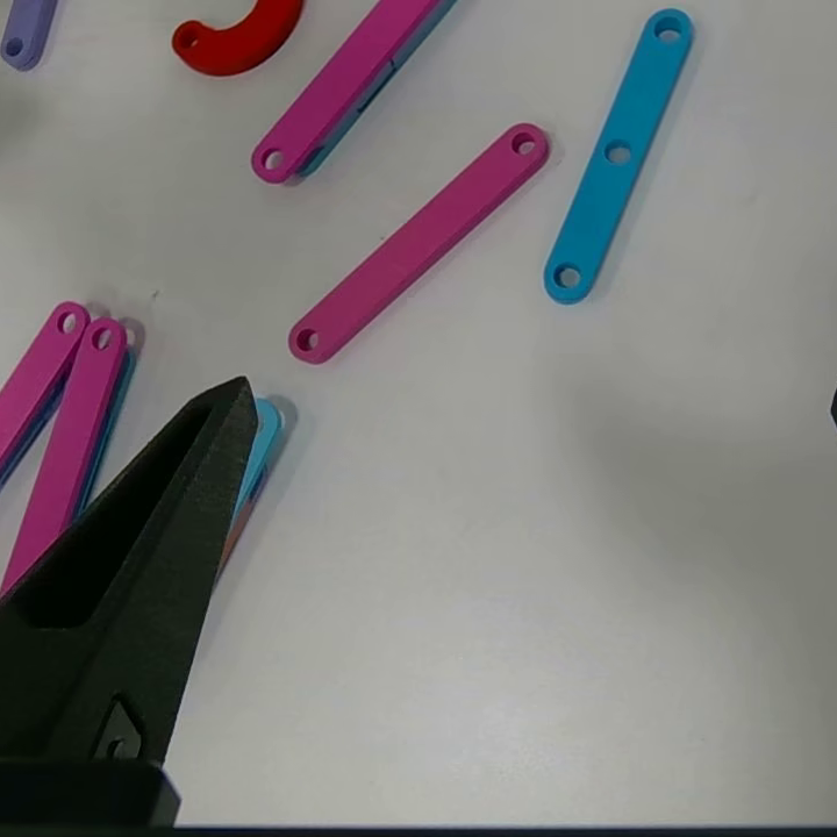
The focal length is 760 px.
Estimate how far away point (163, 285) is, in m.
0.324
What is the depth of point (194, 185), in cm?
32.9
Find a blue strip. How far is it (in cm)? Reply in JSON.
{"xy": [653, 71], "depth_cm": 27.9}
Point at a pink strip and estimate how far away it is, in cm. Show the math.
Location: (514, 155)
Edge pixels: (295, 356), (542, 132)
Apparent size = sqrt((542 - 295)^2 + (356 - 132)^2) = 333 px
Physical size: about 12.8 cm
Depth = focal length * physical size / apparent size = 760 * 12.8 / 333 = 29.2 cm
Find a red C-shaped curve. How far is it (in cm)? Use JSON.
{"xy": [230, 50], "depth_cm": 32.7}
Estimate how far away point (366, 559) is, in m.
0.282
